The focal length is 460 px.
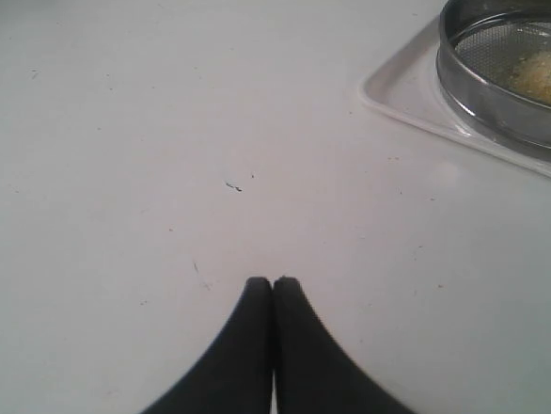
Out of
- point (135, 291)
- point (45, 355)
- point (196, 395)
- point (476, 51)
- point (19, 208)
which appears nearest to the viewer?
point (196, 395)

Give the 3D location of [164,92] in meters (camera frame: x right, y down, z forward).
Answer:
(-0.099, -0.101, 0.404)

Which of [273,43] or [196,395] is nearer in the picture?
[196,395]

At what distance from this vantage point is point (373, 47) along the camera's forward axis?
0.44 meters

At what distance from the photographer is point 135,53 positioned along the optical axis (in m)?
0.46

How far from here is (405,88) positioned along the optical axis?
390 millimetres

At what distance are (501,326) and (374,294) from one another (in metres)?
0.06

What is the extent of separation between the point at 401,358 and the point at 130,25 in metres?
0.44

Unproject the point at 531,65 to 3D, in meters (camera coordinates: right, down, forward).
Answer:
(0.207, -0.115, 0.379)

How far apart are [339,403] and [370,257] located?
21.1 cm

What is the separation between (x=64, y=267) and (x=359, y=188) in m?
0.19

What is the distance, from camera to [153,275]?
0.885ft

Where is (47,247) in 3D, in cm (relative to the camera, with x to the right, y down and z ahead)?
(-14.1, 2.5, 28.7)

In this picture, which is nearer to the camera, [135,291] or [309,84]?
[135,291]

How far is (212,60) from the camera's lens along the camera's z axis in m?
0.44

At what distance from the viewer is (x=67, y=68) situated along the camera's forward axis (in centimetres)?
44.3

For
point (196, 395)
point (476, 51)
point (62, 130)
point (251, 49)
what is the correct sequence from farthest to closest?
point (251, 49)
point (476, 51)
point (62, 130)
point (196, 395)

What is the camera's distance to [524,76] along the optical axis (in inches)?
14.59

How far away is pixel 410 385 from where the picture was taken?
0.22 meters

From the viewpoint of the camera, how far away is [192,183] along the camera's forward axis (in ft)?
1.06

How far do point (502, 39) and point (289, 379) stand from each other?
434 mm

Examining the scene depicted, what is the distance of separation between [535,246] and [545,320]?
0.161 feet
